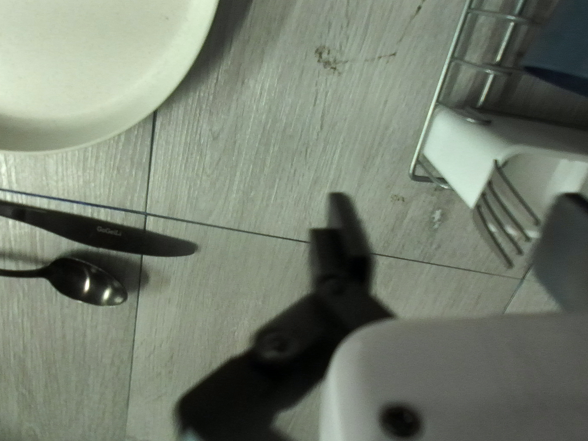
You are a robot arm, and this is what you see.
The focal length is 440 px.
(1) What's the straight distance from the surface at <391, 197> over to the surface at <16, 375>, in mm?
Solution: 361 millimetres
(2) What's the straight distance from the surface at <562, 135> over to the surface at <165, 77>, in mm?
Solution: 234 millimetres
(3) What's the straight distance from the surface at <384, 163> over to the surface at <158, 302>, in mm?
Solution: 209 millimetres
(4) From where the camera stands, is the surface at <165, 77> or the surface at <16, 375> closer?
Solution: The surface at <165, 77>
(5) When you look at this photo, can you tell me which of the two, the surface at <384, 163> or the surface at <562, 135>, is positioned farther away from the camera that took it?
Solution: The surface at <384, 163>
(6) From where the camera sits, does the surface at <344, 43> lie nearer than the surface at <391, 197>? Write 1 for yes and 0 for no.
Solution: 1
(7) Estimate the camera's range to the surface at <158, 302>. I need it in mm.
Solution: 356 millimetres
